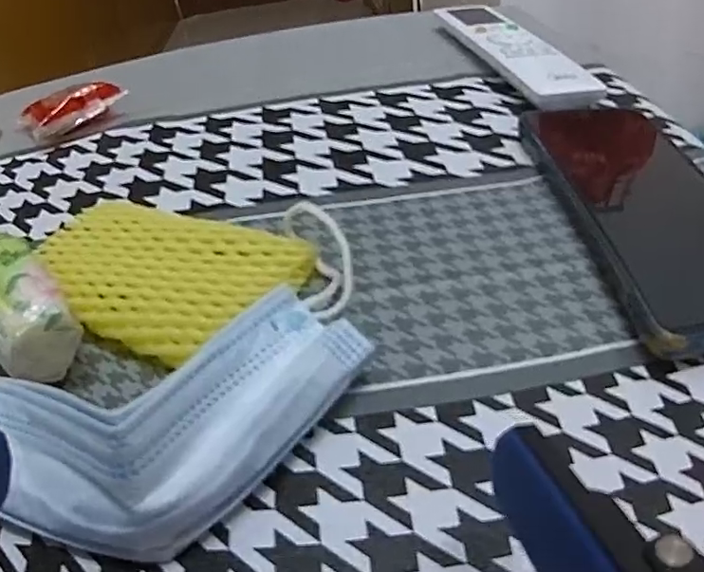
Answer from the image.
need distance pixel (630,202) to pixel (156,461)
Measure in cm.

20.5cm

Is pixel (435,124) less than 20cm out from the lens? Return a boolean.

false

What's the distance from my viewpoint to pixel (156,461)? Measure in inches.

5.0in

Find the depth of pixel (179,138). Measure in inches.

13.1in

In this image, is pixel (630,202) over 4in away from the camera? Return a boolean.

true

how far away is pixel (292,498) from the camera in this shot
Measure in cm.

15.4cm

